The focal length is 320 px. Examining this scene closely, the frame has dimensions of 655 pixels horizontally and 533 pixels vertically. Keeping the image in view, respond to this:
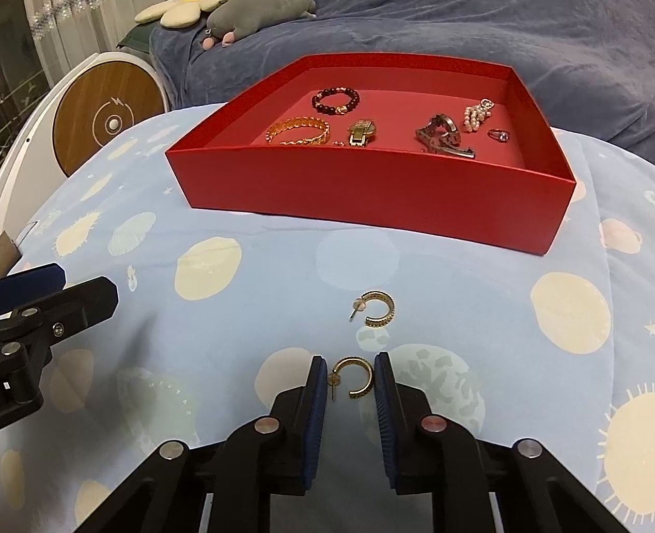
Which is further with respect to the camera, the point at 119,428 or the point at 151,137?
the point at 151,137

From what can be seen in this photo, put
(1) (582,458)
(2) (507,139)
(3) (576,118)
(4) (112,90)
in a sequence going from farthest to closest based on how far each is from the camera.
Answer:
(4) (112,90), (3) (576,118), (2) (507,139), (1) (582,458)

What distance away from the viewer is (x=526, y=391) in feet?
0.341

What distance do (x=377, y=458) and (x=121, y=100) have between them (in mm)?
1162

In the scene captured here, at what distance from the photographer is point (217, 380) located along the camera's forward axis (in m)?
0.131

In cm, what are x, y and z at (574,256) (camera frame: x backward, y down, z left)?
(-14.1, -0.8, -14.0)

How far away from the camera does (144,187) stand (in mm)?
265

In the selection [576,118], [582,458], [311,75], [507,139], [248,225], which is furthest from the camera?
[576,118]

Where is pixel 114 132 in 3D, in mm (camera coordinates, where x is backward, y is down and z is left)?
(-806, -444, 705)

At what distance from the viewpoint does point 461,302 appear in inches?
5.40

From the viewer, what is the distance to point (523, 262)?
0.146 meters

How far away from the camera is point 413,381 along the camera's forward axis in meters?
0.117

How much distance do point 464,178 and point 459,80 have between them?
9.24 inches

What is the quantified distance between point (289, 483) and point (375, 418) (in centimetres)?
5.5

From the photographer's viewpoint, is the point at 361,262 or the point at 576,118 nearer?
the point at 361,262

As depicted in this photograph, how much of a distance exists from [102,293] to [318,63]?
0.338m

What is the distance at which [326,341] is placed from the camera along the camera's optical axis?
13.6 cm

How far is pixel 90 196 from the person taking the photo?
0.292m

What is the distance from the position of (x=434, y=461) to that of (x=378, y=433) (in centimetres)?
4.4

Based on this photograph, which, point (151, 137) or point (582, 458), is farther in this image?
point (151, 137)

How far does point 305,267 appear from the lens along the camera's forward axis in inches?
6.49

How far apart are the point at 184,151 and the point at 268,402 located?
155mm

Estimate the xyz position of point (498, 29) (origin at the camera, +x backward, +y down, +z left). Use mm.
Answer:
(-617, -687, -465)
